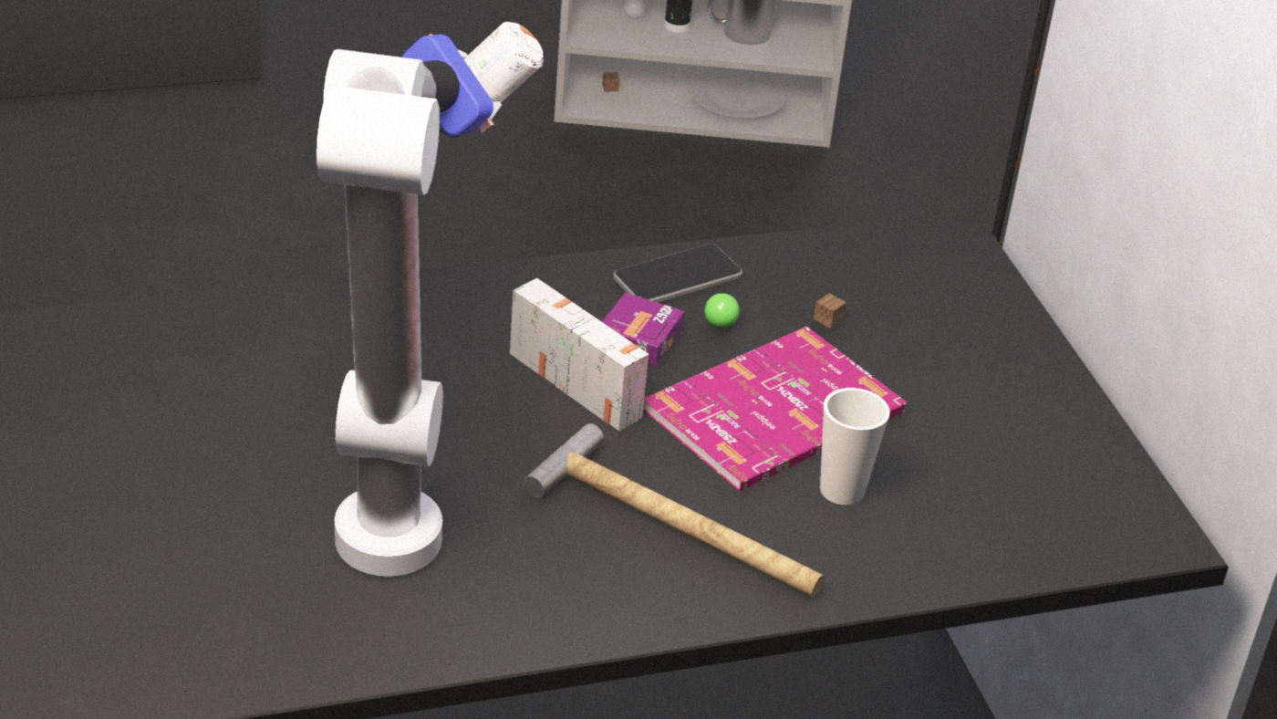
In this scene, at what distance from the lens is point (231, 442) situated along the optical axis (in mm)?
2351

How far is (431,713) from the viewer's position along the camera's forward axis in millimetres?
3001

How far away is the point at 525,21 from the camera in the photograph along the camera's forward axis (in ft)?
14.841

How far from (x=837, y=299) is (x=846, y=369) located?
0.119 metres

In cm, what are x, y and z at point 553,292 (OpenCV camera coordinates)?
(-9.4, -7.4, 245.7)

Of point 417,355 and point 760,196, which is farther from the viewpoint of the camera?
point 760,196

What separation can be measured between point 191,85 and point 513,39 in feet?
6.362

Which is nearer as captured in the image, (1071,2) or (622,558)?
(622,558)

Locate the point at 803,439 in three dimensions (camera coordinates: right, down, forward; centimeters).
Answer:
(17.8, 8.6, 240.8)

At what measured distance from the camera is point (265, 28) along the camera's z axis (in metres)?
4.419

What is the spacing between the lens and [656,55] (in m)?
4.128

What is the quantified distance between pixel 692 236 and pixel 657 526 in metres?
1.704

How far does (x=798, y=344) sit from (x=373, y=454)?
2.004 ft

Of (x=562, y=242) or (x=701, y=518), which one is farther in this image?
(x=562, y=242)

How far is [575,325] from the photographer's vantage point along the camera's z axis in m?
2.412

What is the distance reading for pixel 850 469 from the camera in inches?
91.04

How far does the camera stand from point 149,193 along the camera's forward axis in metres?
3.930

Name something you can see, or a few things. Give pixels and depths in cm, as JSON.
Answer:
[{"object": "phone", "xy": [678, 274], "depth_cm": 264.5}]
